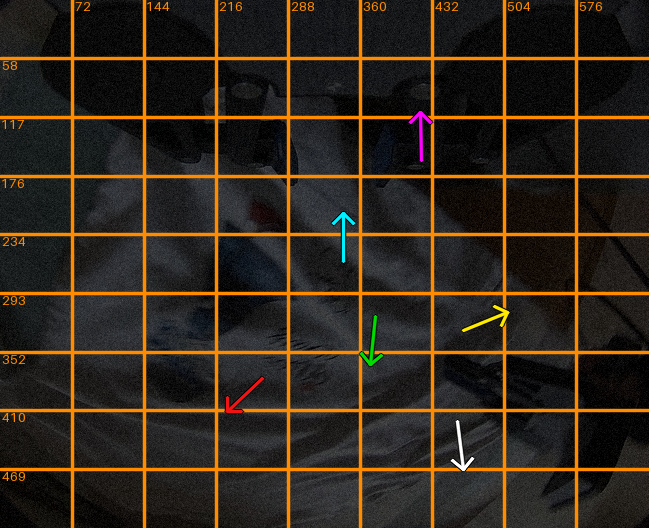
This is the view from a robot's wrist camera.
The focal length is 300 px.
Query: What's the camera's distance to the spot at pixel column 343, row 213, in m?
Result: The camera is 0.237 meters from the spot at pixel column 343, row 213.
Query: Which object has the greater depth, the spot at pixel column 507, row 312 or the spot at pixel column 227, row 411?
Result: I'd go with the spot at pixel column 507, row 312.
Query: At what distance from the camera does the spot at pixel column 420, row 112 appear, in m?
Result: Estimated at 0.066 meters.
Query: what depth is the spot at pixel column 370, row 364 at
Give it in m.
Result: Roughly 0.288 meters.
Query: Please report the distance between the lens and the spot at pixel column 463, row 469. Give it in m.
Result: The camera is 0.493 meters from the spot at pixel column 463, row 469.
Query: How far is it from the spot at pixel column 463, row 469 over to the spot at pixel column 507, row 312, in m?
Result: About 0.424 meters.
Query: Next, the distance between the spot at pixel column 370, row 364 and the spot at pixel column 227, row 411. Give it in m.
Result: It's about 0.149 meters.
